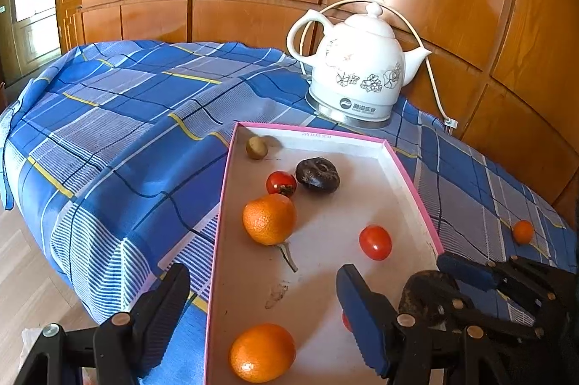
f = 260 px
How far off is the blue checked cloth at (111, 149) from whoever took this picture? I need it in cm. 27.8
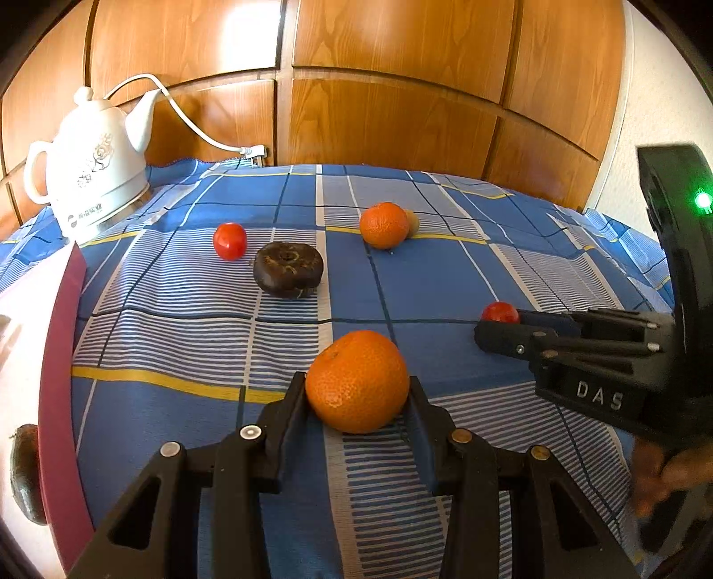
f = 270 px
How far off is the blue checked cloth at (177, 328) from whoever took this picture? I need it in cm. 13.2
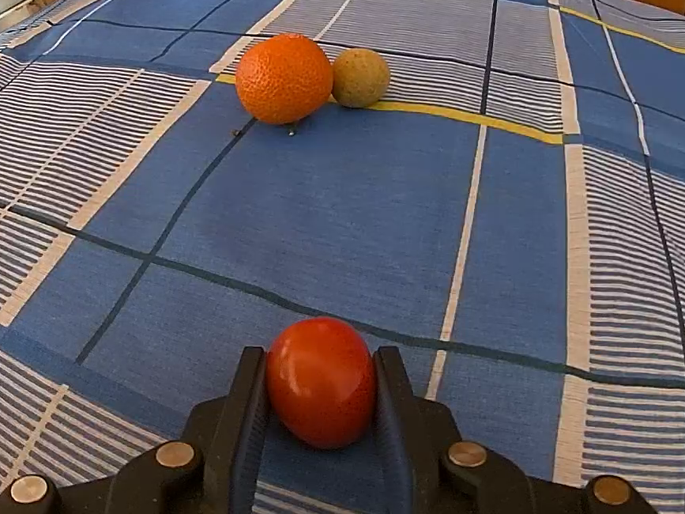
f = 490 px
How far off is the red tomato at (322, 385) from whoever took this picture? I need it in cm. 10.3
